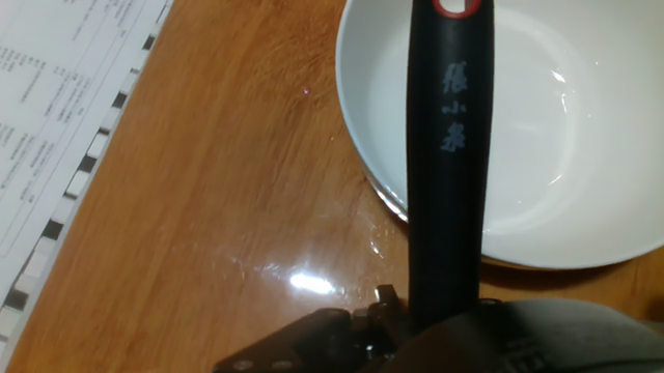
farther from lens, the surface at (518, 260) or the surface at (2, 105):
The surface at (2, 105).
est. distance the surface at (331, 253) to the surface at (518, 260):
11.6 centimetres.
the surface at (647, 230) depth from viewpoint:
20.2 centimetres.
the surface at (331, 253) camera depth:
27.5 centimetres.
